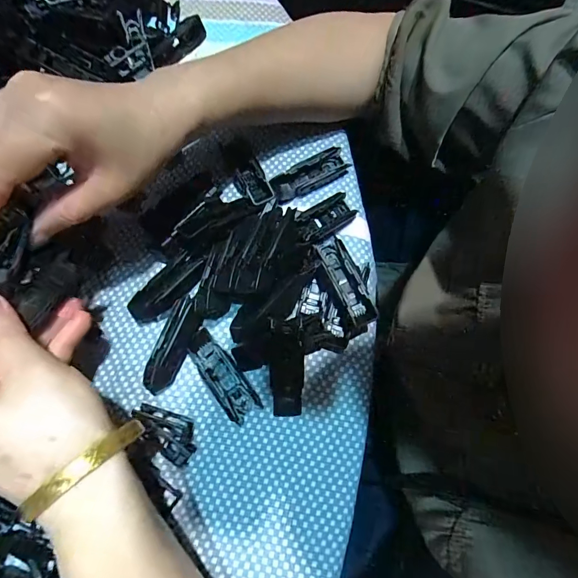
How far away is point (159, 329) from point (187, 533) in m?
0.131

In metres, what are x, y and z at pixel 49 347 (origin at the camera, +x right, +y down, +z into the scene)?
(-0.132, 0.031, 0.215)

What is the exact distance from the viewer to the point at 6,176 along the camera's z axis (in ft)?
0.559

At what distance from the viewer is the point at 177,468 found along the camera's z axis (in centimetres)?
25.9

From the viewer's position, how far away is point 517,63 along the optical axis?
0.226 m

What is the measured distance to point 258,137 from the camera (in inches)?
12.12

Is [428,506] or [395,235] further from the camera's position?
[395,235]

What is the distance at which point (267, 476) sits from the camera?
258 millimetres

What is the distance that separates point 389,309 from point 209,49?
38.6cm

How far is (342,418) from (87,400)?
160 mm

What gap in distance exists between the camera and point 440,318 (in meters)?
0.310

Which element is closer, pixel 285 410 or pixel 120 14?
pixel 285 410

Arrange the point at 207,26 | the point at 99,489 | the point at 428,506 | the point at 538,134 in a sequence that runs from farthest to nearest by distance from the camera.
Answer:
the point at 207,26, the point at 428,506, the point at 538,134, the point at 99,489

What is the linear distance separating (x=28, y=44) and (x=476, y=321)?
15.85 inches

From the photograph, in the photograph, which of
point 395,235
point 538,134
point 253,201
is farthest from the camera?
point 395,235

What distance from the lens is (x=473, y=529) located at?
0.694 feet

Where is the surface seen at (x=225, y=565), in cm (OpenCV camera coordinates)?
(-3.8, 16.8, 24.6)

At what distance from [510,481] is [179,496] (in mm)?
199

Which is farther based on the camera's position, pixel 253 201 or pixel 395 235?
pixel 395 235

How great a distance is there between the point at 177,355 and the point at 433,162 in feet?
0.812

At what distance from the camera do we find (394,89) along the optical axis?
270mm

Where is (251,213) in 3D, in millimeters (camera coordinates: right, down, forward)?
(-28, -58, 280)

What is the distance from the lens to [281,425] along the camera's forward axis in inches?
10.41
